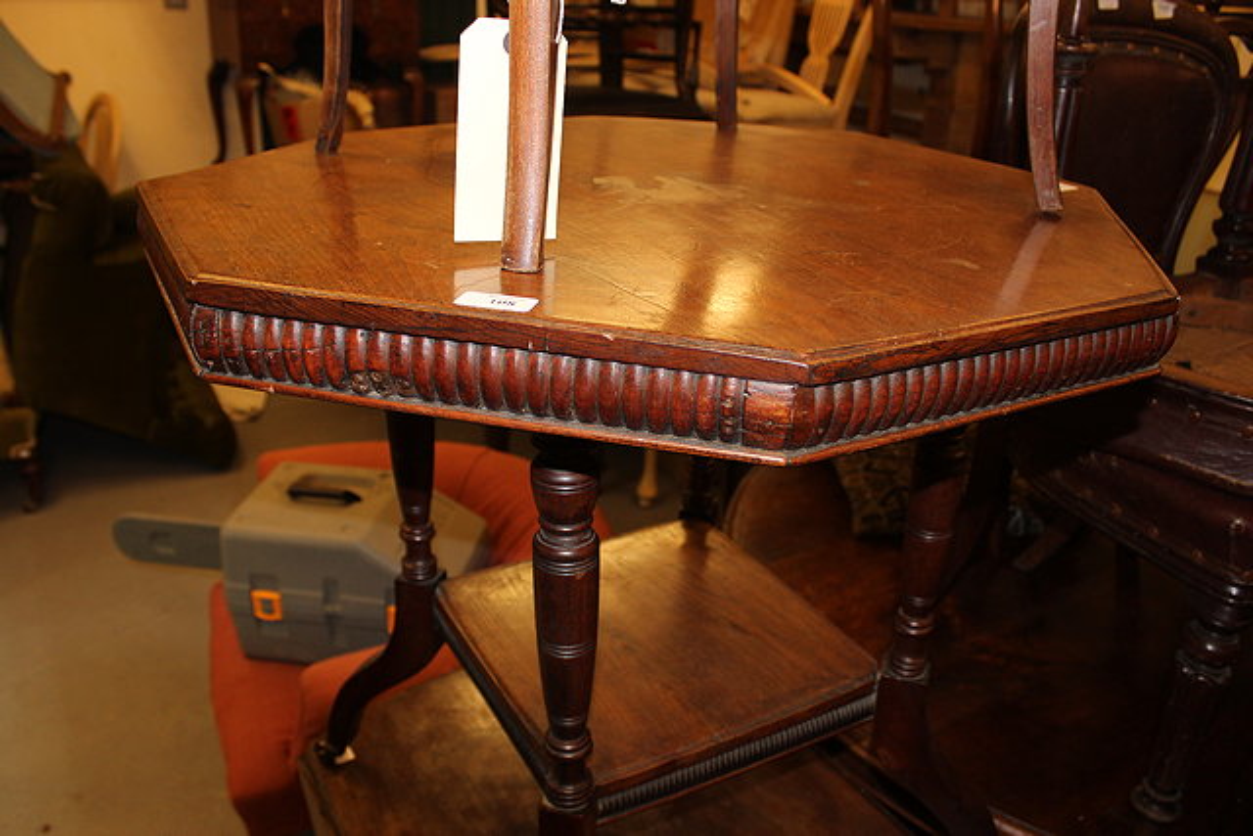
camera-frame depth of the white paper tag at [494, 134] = 1.0 metres
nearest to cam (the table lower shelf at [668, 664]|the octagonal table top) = The octagonal table top
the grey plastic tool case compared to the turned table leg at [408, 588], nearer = The turned table leg
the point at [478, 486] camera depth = 2.2 metres
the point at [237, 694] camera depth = 2.0 metres
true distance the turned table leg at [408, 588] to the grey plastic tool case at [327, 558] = 0.5 metres
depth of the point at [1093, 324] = 1.0 metres
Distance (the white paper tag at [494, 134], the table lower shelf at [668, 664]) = 0.5 metres
